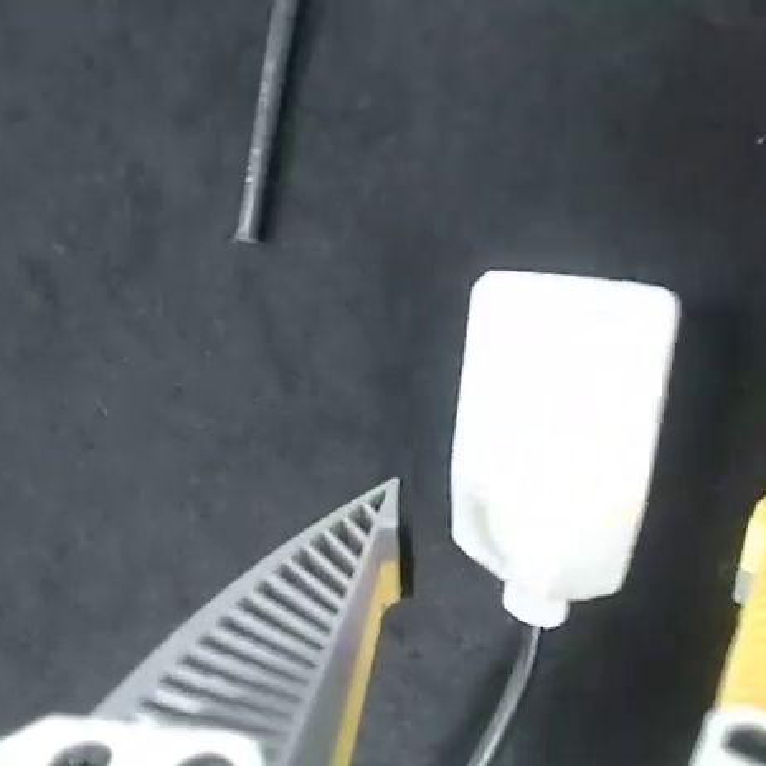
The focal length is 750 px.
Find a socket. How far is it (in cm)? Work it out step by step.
Location: (563, 415)
Endpoints: (452, 524), (632, 548)
Size in pixels = √((632 − 452)² + (548 − 524)²) = 182 px
True size ≈ 2.9 cm
Depth = focal length × true size ÷ size in pixels = 750 × 2.9 ÷ 182 = 12.0 cm
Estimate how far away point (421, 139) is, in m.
0.14
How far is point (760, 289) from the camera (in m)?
0.13
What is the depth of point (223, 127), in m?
0.14
